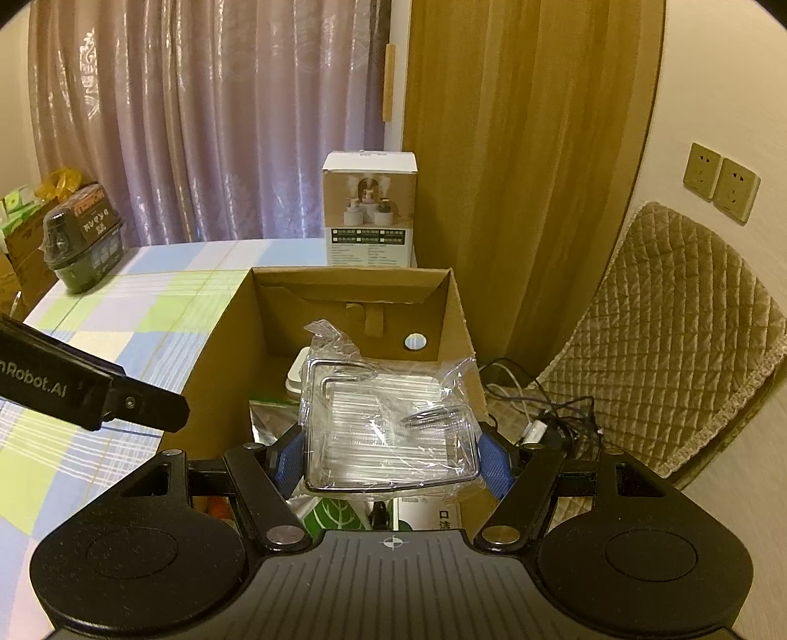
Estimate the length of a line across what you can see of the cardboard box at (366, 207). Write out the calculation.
Physical size ~ 13.0 cm
Edge pixels: (323, 207), (413, 209)
Apparent size = sqrt((413 - 323)**2 + (209 - 207)**2) = 90 px
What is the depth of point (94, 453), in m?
0.312
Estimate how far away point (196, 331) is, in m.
0.481
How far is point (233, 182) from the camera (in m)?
1.384
